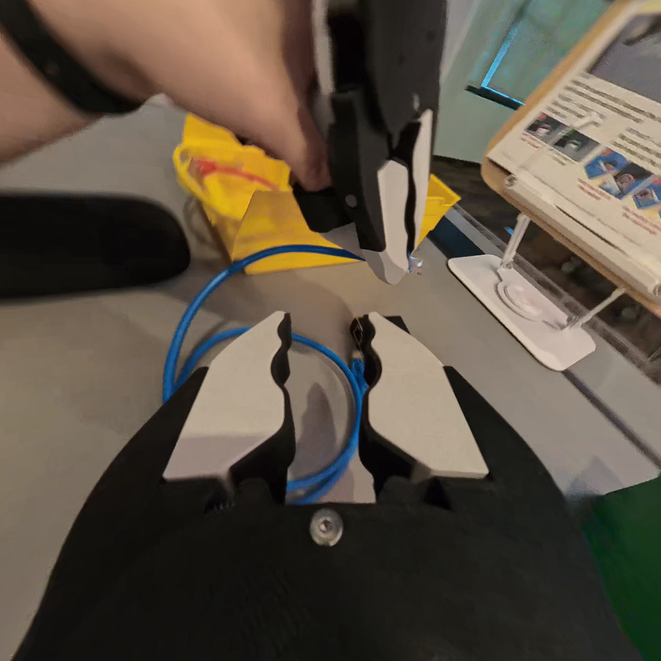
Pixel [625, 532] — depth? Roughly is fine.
About 20 cm.
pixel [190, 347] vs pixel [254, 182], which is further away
Pixel [254, 182].
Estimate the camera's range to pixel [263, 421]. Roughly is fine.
About 7 cm.
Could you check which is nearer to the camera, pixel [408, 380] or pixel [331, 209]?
Pixel [408, 380].
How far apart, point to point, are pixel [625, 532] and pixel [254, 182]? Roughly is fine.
About 53 cm.
